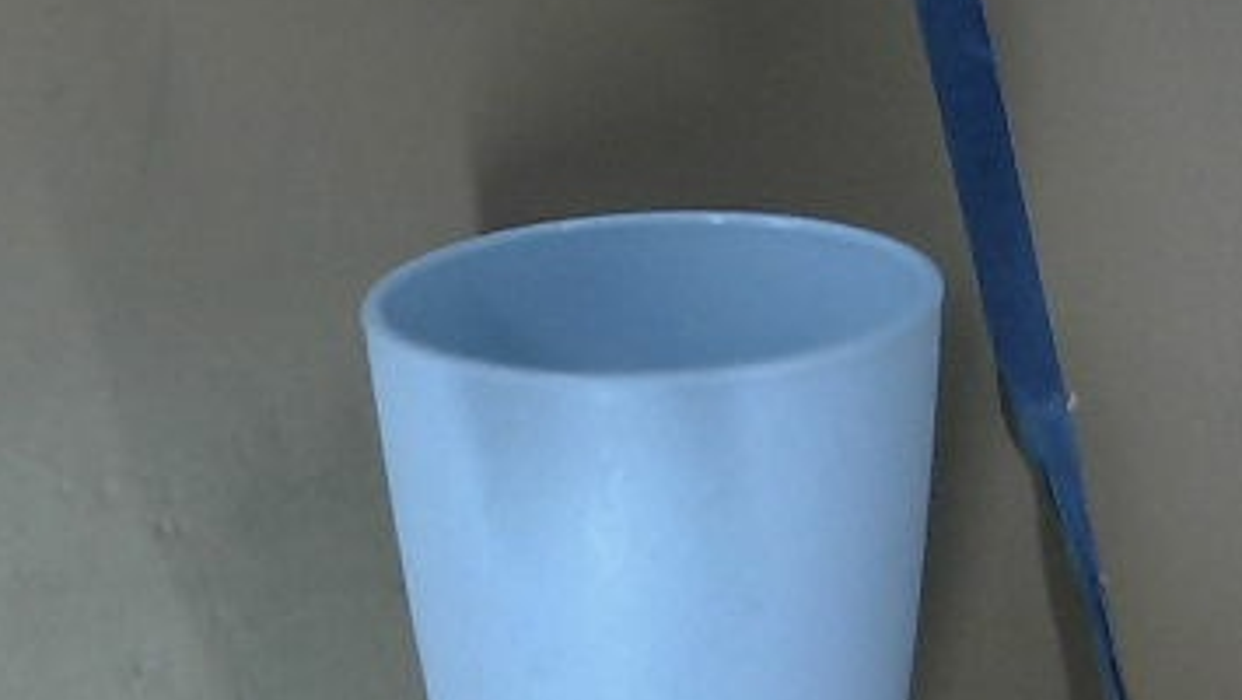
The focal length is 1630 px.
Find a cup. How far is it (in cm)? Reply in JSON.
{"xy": [659, 421], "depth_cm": 19.7}
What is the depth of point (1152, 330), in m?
0.268
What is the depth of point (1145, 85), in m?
0.259
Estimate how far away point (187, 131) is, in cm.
26.0
